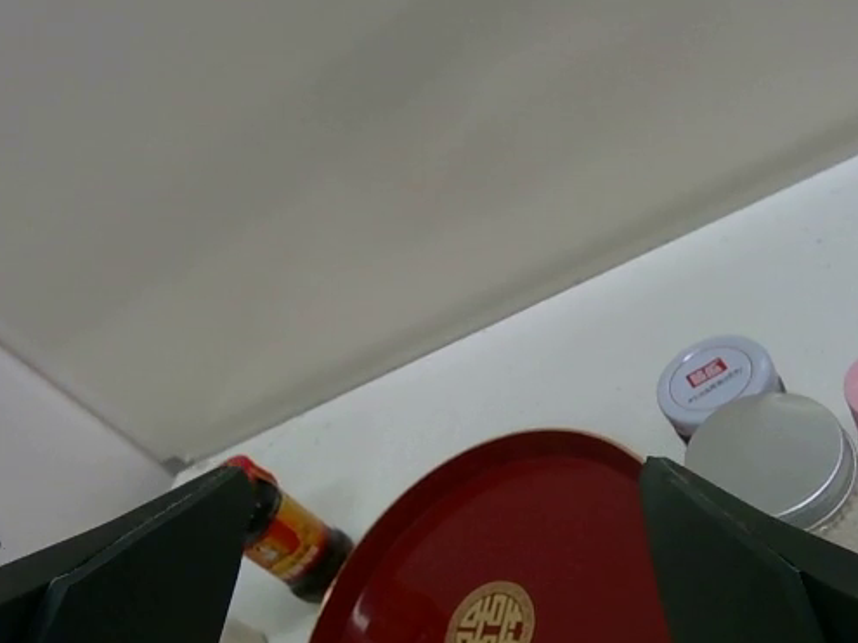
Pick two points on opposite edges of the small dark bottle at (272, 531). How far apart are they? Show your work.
Actual span ≈ 5.4 cm
Edge pixels: (251, 558), (296, 503)
Apparent span = √((296 − 251)² + (558 − 503)²) = 71 px
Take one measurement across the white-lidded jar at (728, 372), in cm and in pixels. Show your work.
Actual span ≈ 6.0 cm
Edge pixels: (660, 408), (766, 353)
Apparent span = √((766 − 660)² + (408 − 353)²) = 119 px
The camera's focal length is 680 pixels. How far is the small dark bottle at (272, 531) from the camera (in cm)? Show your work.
Depth = focal length × actual span ÷ apparent span = 680 × 5.4 ÷ 71 = 51.7 cm
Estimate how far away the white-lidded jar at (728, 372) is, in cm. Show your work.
Depth = focal length × actual span ÷ apparent span = 680 × 6.0 ÷ 119 = 34.3 cm
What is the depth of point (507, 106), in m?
0.586
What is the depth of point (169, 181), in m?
0.668
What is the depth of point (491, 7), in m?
0.529
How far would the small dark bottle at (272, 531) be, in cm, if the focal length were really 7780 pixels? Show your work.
Depth = focal length × actual span ÷ apparent span = 7780 × 5.4 ÷ 71 = 591.7 cm
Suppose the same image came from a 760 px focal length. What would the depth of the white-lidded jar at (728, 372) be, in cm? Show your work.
Depth = focal length × actual span ÷ apparent span = 760 × 6.0 ÷ 119 = 38.3 cm
